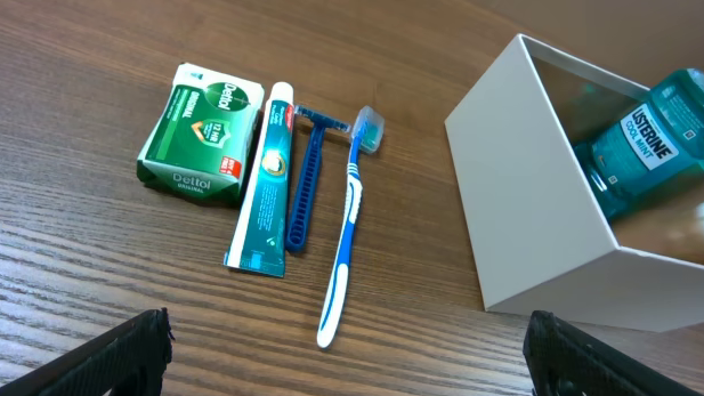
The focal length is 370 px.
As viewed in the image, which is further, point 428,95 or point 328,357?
point 428,95

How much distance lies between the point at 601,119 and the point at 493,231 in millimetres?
191

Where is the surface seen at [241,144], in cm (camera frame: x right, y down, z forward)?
(-6.6, -3.2, 22.1)

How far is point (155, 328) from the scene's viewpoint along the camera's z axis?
8.9cm

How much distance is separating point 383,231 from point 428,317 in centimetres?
6.5

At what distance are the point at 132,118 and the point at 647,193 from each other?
41.5cm

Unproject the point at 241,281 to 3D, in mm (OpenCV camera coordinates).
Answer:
(-62, 46, 206)

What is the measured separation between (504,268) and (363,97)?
188 millimetres

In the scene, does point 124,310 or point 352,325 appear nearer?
point 124,310

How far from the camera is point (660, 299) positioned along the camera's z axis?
9.44 inches

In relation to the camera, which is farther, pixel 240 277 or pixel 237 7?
pixel 237 7

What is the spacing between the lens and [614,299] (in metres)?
0.239

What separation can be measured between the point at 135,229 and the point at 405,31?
364 mm

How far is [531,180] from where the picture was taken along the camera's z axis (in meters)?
0.235

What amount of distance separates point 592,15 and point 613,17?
0.033 meters

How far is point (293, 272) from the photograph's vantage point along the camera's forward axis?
0.724 ft

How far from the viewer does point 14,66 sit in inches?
8.73

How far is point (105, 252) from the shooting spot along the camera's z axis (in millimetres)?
187

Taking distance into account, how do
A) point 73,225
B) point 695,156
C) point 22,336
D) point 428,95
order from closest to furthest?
point 22,336 < point 73,225 < point 695,156 < point 428,95

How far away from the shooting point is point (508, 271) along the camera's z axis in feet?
0.789

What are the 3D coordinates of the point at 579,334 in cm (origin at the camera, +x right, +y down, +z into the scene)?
(4.7, 2.9, 7.7)

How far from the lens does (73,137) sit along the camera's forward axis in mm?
212

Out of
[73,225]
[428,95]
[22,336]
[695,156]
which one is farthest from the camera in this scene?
[428,95]
